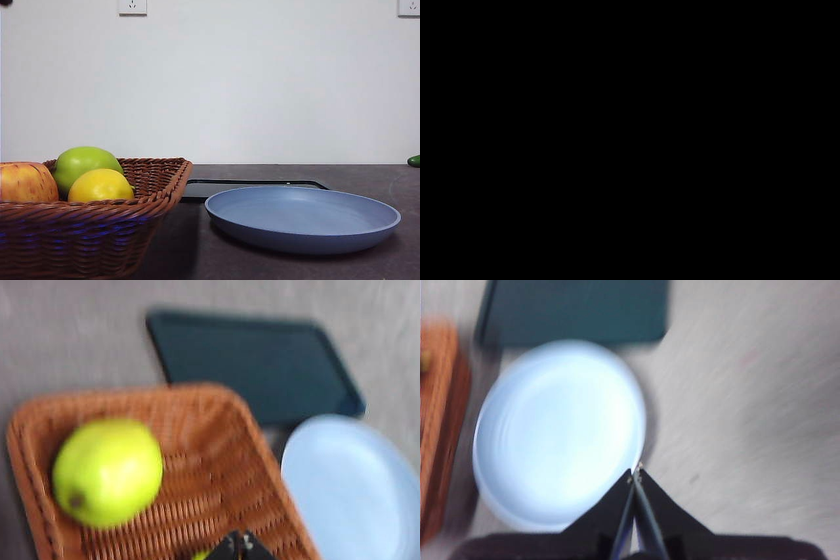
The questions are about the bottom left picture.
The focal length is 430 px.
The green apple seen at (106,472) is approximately 7.3 cm in width.
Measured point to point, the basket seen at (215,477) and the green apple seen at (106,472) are 13.7 cm apart.
